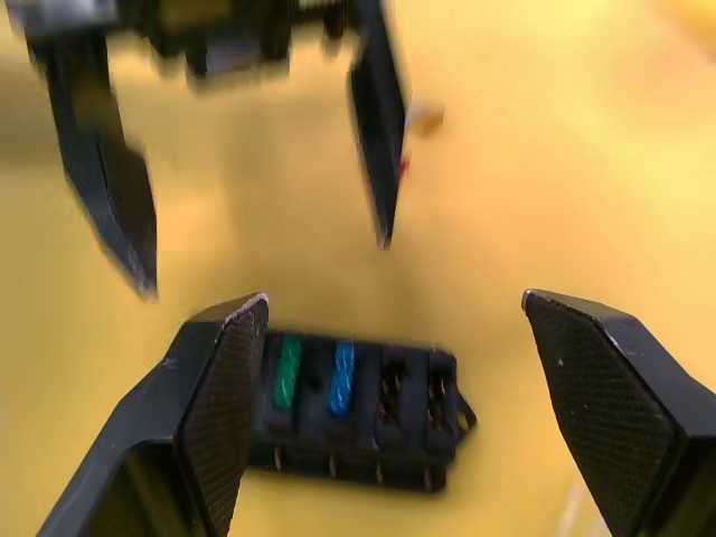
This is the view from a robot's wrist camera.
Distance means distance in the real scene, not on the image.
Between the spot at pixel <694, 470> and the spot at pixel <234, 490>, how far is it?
6.9 cm

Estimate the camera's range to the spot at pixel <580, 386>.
8.1 cm

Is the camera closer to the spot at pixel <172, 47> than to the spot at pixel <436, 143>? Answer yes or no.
Yes

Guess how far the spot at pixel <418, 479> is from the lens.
15.1 cm

